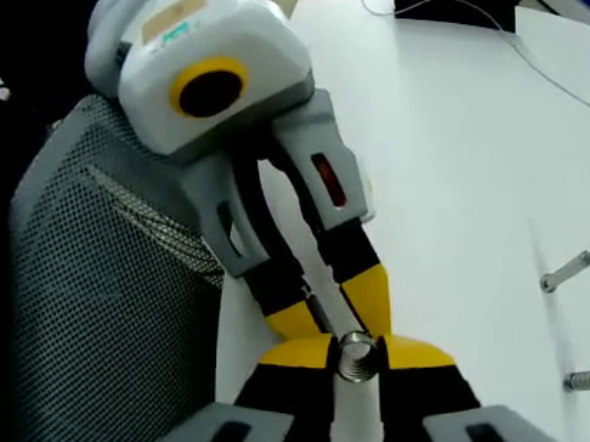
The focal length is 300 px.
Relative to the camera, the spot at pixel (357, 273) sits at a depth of 5in.
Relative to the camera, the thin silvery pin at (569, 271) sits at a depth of 6in.
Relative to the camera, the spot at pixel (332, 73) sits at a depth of 14in.
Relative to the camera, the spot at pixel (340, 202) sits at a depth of 5in.
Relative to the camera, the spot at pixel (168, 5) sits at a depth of 3in.
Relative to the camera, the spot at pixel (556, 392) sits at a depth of 5in.
